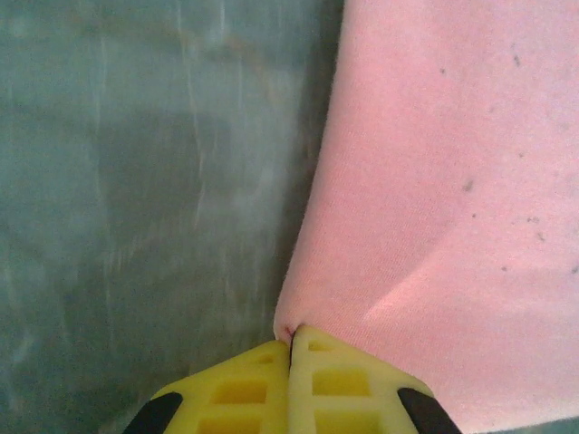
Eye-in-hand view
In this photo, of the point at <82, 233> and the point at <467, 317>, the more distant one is the point at <467, 317>.
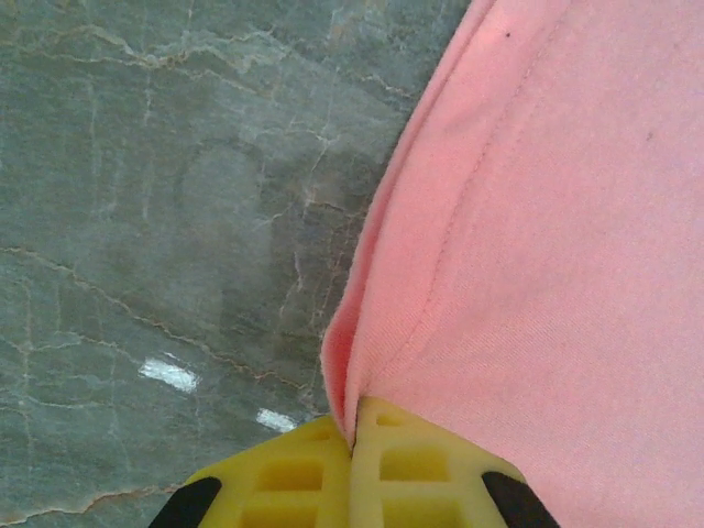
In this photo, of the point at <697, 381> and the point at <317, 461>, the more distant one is the point at <697, 381>.
